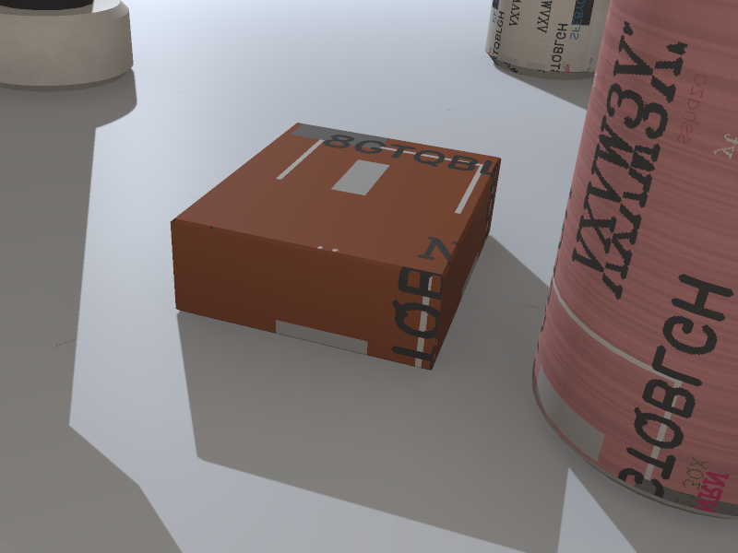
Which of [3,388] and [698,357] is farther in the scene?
[3,388]

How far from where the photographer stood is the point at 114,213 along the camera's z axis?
0.881 feet

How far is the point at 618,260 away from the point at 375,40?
0.394 meters

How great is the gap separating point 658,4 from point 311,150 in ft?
0.456

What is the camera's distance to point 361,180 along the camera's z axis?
23.5 centimetres

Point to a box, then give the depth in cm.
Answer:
(339, 241), 20.0 cm

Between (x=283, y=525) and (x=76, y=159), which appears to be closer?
(x=283, y=525)

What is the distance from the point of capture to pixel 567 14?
0.433m

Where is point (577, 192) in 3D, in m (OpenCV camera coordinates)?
(0.043, -0.018, 0.164)

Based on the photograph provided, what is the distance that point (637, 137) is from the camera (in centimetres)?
14.1

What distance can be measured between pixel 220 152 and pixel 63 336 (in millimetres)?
137

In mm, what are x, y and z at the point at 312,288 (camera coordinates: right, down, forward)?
(-14, 3, 201)

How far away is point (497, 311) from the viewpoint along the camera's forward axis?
23.0cm

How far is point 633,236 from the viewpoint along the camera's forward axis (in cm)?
14.6

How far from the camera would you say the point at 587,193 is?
0.158 metres

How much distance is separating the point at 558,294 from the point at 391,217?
5.8 cm

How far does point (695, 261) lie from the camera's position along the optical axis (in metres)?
0.139

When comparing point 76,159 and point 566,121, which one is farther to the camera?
point 566,121
